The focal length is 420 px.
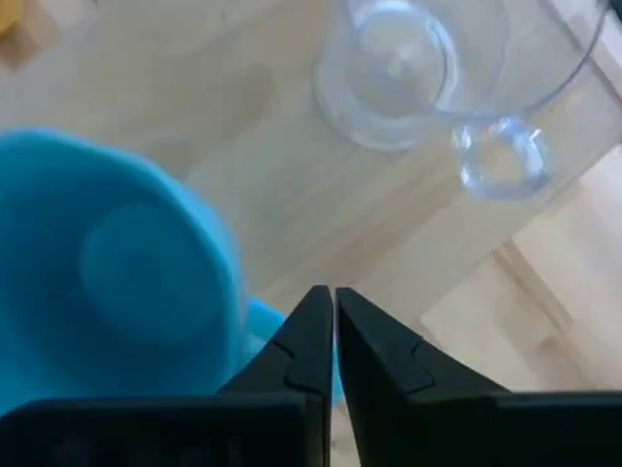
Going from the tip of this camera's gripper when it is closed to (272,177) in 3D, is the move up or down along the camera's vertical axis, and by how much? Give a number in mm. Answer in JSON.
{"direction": "up", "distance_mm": 44}

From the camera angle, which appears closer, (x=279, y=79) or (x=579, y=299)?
(x=279, y=79)

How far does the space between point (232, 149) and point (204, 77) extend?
0.111 ft

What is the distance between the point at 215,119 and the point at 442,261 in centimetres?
12.2

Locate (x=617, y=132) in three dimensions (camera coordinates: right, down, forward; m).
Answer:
(0.145, -0.048, 0.201)

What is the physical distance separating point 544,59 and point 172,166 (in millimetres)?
177

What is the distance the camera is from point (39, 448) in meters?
0.035

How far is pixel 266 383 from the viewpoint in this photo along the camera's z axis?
0.060 metres

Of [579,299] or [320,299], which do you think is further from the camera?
[579,299]

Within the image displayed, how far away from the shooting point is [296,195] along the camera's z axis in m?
0.191

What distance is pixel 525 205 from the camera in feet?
0.659

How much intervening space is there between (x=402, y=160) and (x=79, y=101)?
0.144 metres

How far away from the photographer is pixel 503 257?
14.02 inches

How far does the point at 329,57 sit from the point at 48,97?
0.123 meters

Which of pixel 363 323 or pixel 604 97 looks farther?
pixel 604 97

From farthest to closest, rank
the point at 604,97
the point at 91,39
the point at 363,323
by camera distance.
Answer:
the point at 604,97 → the point at 91,39 → the point at 363,323

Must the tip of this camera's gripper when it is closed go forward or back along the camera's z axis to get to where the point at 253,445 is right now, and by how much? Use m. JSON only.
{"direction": "back", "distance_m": 0.074}

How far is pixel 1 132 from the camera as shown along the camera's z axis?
17.8 cm

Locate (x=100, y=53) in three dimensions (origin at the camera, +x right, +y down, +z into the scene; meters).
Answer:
(-0.091, -0.077, 0.179)

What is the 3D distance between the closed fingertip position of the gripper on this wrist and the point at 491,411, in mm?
70

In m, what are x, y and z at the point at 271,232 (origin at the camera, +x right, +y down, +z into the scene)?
(-0.018, 0.000, 0.191)

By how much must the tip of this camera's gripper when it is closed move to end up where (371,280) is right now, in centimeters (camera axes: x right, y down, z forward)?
(1.9, 0.3, 8.7)

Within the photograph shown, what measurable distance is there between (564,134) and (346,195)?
0.107 m

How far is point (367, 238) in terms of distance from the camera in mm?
195

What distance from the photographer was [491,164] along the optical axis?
0.197 metres

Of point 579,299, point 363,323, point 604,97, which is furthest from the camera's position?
point 579,299

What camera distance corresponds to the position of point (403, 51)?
0.190 metres
